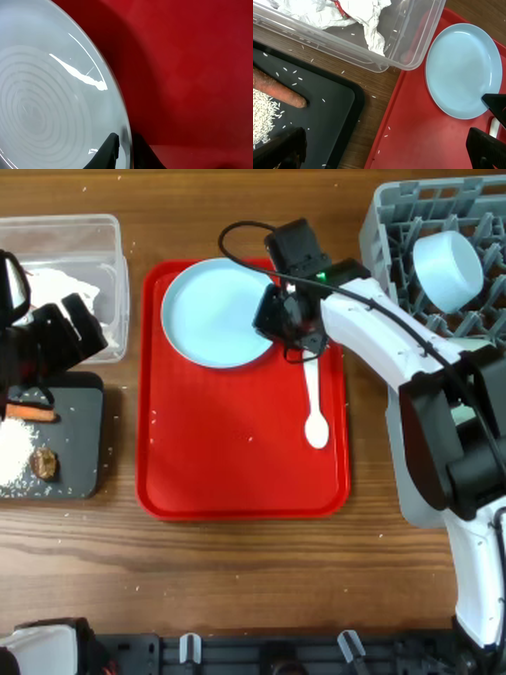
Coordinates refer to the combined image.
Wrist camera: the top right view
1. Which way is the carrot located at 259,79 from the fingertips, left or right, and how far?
Close to 16 centimetres left.
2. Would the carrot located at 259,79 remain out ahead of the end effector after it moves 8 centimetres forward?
Yes.
